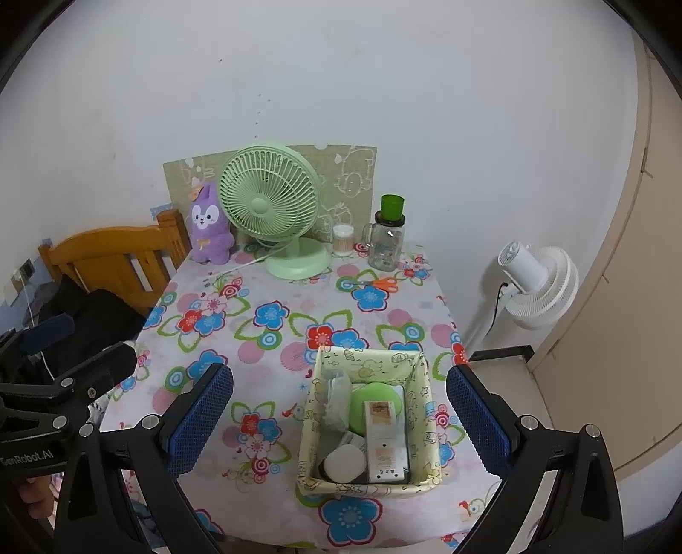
Of the box @ 368,355 and the spot at pixel 231,173, which sits deeper in the scene?
Probably the spot at pixel 231,173.

how far behind the spot at pixel 145,358, depth-wise, is the spot at pixel 354,237, in millimeters? Roughly is fine.
254 millimeters.

Find the depth of the spot at pixel 468,179. (Unit: millimeters) Roughly is fine.
About 634 millimeters from the camera.

How far does the scissors @ 380,282 lie from the point of view of this shot, in millimeters? Roughly is fine.
632 millimeters or so.

need distance the box @ 368,355 to the scissors @ 380,282
(Unit: millimeters) Roughly is fine.
Around 298 millimeters, point to point.

The spot at pixel 478,281 and the spot at pixel 208,159: distance, in millimeters? Roughly is fine.
Roughly 982 millimeters in a straight line.

For the log: distance between the spot at pixel 251,437 and the spot at pixel 231,173, in millimeters? Roughly is fine.
Just about 466 millimeters.

Which is the far one, the spot at pixel 251,437 or the spot at pixel 208,159?
The spot at pixel 208,159 is the farther one.

